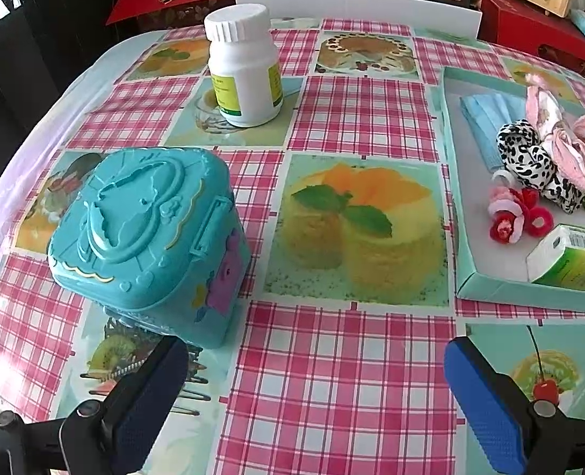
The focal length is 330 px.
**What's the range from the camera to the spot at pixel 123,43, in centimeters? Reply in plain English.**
The spot at pixel 123,43 sits 44.5 centimeters from the camera.

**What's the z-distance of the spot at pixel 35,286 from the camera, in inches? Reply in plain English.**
From the viewpoint of this photo, the spot at pixel 35,286 is 8.1 inches away.

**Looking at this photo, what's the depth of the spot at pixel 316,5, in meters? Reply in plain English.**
The spot at pixel 316,5 sits 0.427 meters from the camera.

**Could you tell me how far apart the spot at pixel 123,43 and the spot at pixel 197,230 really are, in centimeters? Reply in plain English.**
The straight-line distance between the spot at pixel 123,43 and the spot at pixel 197,230 is 53.2 centimeters.

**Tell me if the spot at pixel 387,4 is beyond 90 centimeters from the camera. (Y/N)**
N

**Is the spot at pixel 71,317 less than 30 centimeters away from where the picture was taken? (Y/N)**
Y

